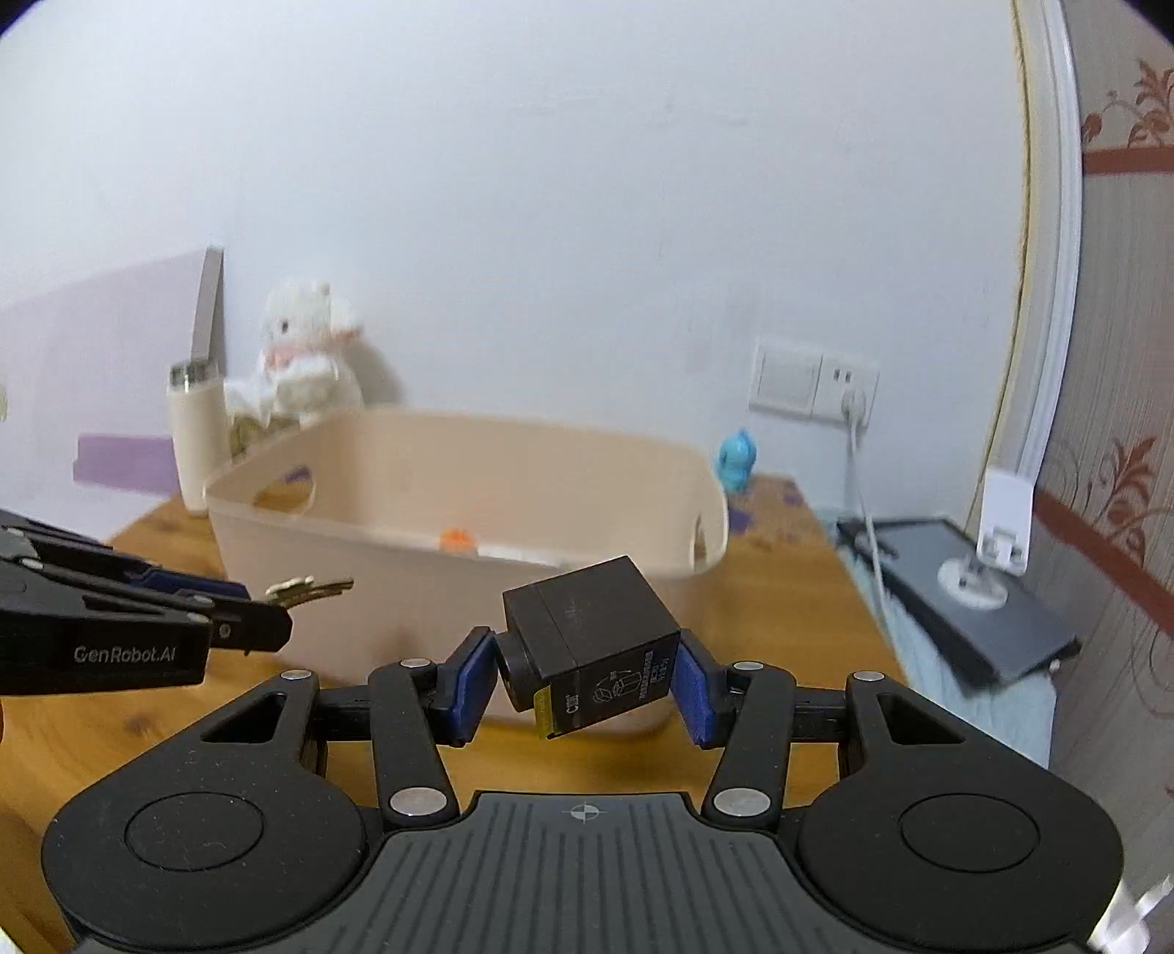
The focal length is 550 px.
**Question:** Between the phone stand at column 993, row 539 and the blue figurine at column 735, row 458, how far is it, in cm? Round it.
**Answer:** 32 cm

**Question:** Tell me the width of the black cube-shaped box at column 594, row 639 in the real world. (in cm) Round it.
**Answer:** 4 cm

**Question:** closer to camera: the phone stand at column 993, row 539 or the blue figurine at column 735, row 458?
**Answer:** The phone stand

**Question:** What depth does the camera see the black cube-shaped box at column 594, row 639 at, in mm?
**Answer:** 124 mm

